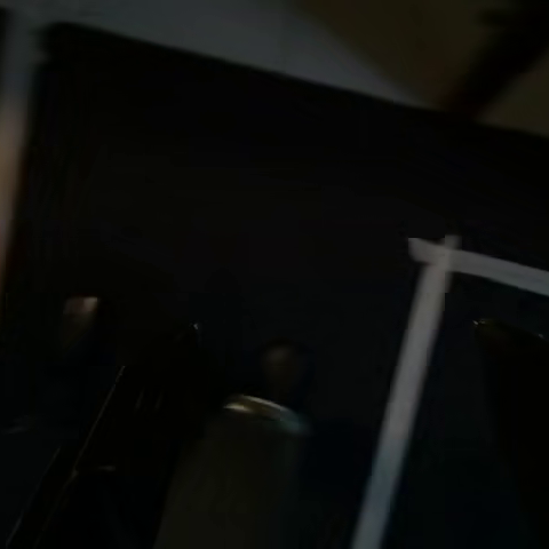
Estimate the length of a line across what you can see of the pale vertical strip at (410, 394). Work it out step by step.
Physical size ≈ 4.0 cm
Opposite edges: (392, 390), (420, 397)
Size in pixels = √((420 − 392)² + (397 − 390)²) = 29 px
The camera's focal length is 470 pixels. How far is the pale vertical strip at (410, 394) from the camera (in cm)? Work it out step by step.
Distance from the camera = focal length × physical size / size in pixels = 470 × 4.0 / 29 = 64.8 cm
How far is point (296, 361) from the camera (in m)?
0.647
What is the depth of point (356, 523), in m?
0.625
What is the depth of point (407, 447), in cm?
62.9
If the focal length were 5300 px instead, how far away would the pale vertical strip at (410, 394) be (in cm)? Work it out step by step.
Distance from the camera = focal length × physical size / size in pixels = 5300 × 4.0 / 29 = 731.0 cm
